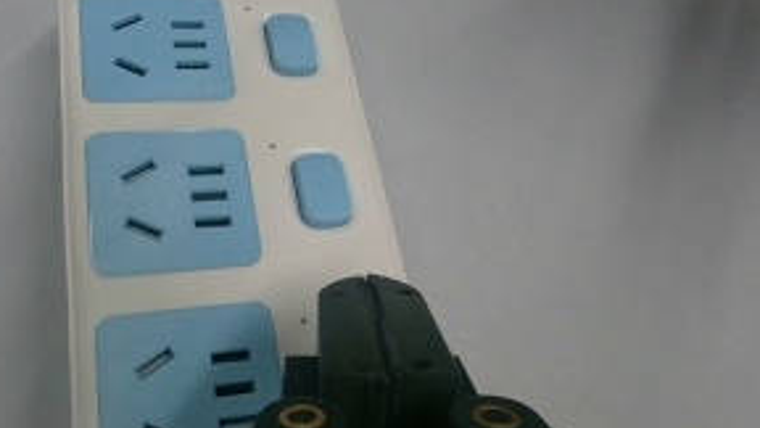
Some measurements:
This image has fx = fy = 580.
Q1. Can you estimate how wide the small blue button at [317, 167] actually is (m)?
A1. 0.012 metres

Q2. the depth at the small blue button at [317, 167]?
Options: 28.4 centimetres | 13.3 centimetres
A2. 13.3 centimetres

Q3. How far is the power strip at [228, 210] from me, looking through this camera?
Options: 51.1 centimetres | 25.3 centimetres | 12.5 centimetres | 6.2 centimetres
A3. 12.5 centimetres

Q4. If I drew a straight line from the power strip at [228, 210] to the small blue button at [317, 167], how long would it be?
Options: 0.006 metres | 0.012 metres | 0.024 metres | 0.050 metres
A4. 0.024 metres

